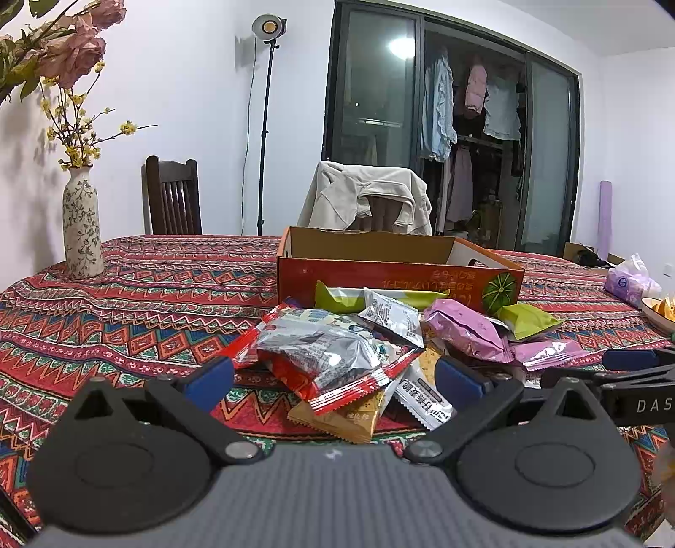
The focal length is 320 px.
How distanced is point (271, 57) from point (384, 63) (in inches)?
33.13

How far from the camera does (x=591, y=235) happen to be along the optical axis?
2309mm

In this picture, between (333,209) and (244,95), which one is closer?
(333,209)

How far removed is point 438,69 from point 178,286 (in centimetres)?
292.0

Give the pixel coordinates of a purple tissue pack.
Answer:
(630, 280)

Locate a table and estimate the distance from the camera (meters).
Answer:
(168, 304), 0.367 meters

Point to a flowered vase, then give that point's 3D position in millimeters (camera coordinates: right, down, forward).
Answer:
[81,232], at (-425, -81, 399)

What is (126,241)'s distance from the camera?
66.8 centimetres

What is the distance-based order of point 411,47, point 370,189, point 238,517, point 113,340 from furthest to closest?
point 411,47
point 370,189
point 113,340
point 238,517

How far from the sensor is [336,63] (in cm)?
182.4

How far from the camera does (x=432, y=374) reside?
0.767 feet

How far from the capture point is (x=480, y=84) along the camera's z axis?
230.3 centimetres

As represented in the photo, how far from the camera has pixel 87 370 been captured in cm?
20.8

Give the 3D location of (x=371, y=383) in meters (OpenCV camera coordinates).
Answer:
(0.025, 0.069, 0.201)

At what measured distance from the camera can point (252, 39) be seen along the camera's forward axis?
1.532 m

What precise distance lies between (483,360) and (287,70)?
2.073m

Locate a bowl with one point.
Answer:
(658, 310)

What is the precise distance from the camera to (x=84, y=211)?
39.4 cm

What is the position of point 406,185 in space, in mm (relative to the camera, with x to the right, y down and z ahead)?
(312, -418, 1320)

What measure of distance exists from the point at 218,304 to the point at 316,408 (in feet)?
0.833

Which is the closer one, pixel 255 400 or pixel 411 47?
pixel 255 400

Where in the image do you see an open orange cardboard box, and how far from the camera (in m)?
[396, 278], 0.361 m
